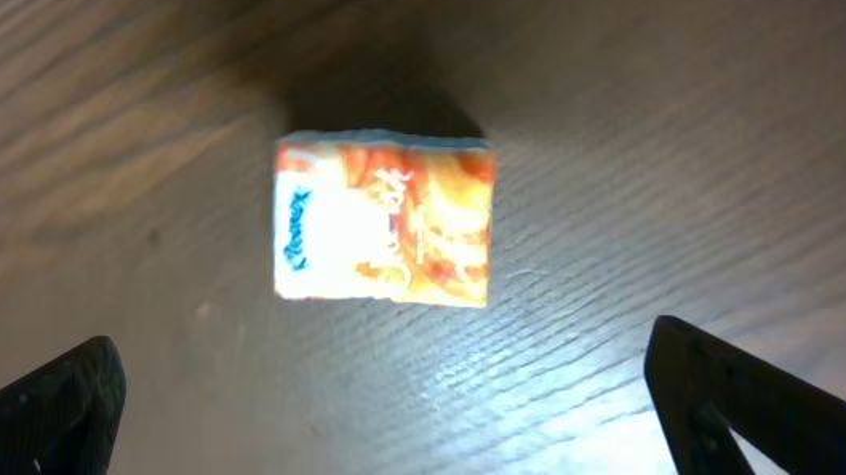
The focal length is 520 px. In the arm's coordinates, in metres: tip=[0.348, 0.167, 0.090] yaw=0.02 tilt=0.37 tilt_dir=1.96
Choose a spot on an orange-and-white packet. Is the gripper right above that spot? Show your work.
Orange-and-white packet: pixel (383, 192)
Where the gripper would land: (405, 275)
Error right in the picture: about -0.007 m
Error up in the picture: about 0.026 m
Picture right, in the arm's axes = (cos(yaw), sin(yaw)) = (cos(0.02), sin(0.02)) = (1.000, 0.020)
Picture up, in the arm's axes = (-sin(yaw), cos(yaw)) = (-0.020, 1.000)
Move = error right * picture right + error up * picture up = -0.007 * (1.000, 0.020) + 0.026 * (-0.020, 1.000) = (-0.008, 0.026) m
New position = tip + move = (0.348, 0.167) + (-0.008, 0.026) = (0.340, 0.193) m
Length of the move = sqrt((-0.008)^2 + 0.026^2) = 0.027 m
Lined up (within 0.02 m)? 0.027 >= 0.02, so no
